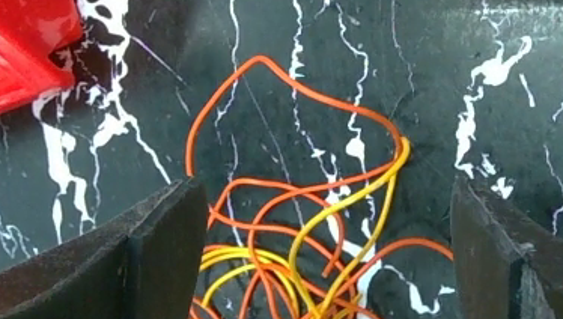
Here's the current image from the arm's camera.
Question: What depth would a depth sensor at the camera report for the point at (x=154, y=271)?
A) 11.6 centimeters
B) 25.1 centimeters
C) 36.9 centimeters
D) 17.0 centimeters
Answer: A)

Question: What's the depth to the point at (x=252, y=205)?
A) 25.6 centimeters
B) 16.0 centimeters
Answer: A)

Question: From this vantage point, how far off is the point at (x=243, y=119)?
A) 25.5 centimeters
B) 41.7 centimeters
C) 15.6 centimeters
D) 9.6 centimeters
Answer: A)

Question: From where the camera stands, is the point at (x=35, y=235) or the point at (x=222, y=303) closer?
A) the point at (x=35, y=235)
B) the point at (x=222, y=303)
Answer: B)

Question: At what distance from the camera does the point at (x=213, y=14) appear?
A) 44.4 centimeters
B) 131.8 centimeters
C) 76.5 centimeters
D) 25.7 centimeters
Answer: D)

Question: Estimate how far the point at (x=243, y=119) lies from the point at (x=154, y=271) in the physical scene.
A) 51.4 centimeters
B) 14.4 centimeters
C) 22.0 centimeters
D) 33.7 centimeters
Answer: B)

